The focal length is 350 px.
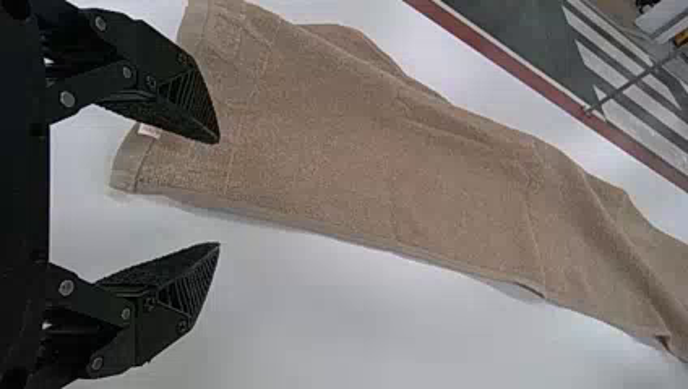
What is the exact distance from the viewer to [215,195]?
0.814ft

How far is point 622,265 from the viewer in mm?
452

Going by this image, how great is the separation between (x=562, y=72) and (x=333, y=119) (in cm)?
377.7

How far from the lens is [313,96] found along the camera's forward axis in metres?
0.327

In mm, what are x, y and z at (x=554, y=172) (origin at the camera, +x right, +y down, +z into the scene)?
(268, -26, 446)

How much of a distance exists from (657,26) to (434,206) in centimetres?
796.8

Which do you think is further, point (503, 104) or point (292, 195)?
point (503, 104)

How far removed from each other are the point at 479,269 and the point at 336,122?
0.197 metres

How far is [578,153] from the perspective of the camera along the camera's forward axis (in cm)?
58.1

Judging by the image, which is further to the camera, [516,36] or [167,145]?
[516,36]

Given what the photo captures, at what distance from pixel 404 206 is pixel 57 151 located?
0.862ft

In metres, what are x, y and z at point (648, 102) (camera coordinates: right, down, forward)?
(3.760, -1.117, 4.302)

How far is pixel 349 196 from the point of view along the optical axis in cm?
30.3

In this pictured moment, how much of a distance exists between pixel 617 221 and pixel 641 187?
224mm

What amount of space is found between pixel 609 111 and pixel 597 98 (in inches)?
6.73

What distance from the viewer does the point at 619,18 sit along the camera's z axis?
591.6 cm

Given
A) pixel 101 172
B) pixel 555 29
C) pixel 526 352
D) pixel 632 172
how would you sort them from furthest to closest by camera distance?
pixel 555 29
pixel 632 172
pixel 526 352
pixel 101 172

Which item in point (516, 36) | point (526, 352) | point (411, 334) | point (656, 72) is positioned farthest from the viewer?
point (656, 72)

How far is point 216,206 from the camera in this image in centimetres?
24.9

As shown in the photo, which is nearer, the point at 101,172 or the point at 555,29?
the point at 101,172

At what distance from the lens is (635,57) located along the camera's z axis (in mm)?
5100

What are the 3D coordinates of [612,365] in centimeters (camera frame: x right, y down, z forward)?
(27.8, 17.9, 36.1)

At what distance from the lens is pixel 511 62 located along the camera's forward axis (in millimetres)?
2839
